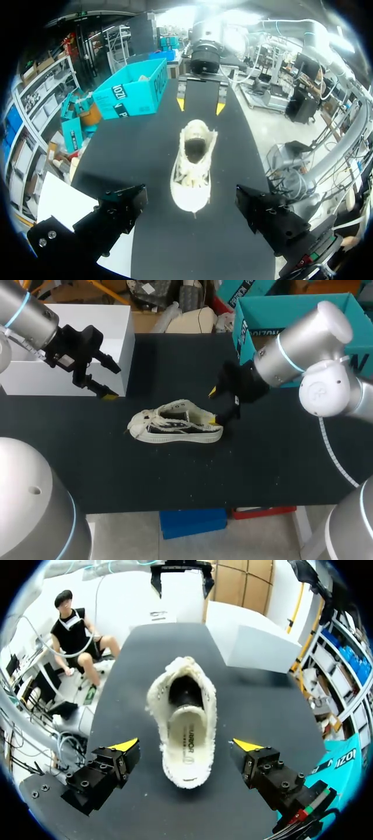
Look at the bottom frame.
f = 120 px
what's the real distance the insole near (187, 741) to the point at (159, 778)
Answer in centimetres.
Approx. 8.2 centimetres

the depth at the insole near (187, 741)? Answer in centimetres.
Approx. 19.3 centimetres

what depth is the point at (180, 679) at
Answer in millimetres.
Approx. 213 millimetres

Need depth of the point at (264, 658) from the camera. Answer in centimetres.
Approx. 33.0 centimetres

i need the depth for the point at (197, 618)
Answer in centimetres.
Approx. 124.8 centimetres

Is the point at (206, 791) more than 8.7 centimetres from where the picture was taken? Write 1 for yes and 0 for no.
1

